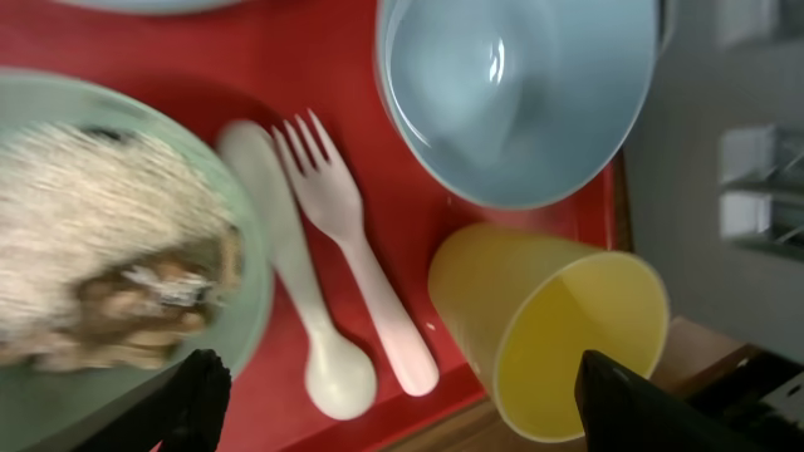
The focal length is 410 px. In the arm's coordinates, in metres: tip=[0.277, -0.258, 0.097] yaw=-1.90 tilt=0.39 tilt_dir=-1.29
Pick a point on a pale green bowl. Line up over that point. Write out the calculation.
Pale green bowl: at (48, 402)
Spot straight below the gripper: (331, 251)
Offset right in the image ~ -0.105 m
Offset up in the image ~ -0.039 m
Image right, in the arm's axes = (cos(yaw), sin(yaw)) = (cos(-1.90), sin(-1.90)) = (-0.323, -0.946)
Image up, in the arm's axes = (-sin(yaw), cos(yaw)) = (0.946, -0.323)
Move = offset right * image right + offset up * image up = -0.105 * (-0.323, -0.946) + (-0.039) * (0.946, -0.323) = (-0.003, 0.112) m
New position = tip + move = (0.277, -0.258) + (-0.003, 0.112) = (0.274, -0.146) m
Distance to move = sqrt((-0.003)**2 + 0.112**2) = 0.112 m
Lined up to begin with (within 0.02 m)? 0.112 >= 0.02, so no
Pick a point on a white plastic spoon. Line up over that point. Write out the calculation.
White plastic spoon: at (339, 374)
Spot straight below the gripper: (331, 251)
Offset right in the image ~ 0.002 m
Offset up in the image ~ -0.064 m
Image right, in the arm's axes = (cos(yaw), sin(yaw)) = (cos(-1.90), sin(-1.90)) = (-0.323, -0.946)
Image up, in the arm's axes = (-sin(yaw), cos(yaw)) = (0.946, -0.323)
Move = offset right * image right + offset up * image up = 0.002 * (-0.323, -0.946) + (-0.064) * (0.946, -0.323) = (-0.061, 0.019) m
New position = tip + move = (0.277, -0.258) + (-0.061, 0.019) = (0.216, -0.239) m
Distance to move = sqrt((-0.061)**2 + 0.019**2) = 0.064 m
Lined up to begin with (within 0.02 m)? 0.064 >= 0.02, so no
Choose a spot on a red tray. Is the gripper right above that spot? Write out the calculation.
Red tray: at (258, 60)
Spot straight below the gripper: (331, 251)
Offset right in the image ~ -0.027 m
Offset up in the image ~ 0.081 m
Image right, in the arm's axes = (cos(yaw), sin(yaw)) = (cos(-1.90), sin(-1.90)) = (-0.323, -0.946)
Image up, in the arm's axes = (-sin(yaw), cos(yaw)) = (0.946, -0.323)
Move = offset right * image right + offset up * image up = -0.027 * (-0.323, -0.946) + 0.081 * (0.946, -0.323) = (0.085, -0.001) m
New position = tip + move = (0.277, -0.258) + (0.085, -0.001) = (0.362, -0.259) m
Distance to move = sqrt(0.085**2 + (-0.001)**2) = 0.085 m
Lined up (within 0.02 m)? 0.085 >= 0.02, so no
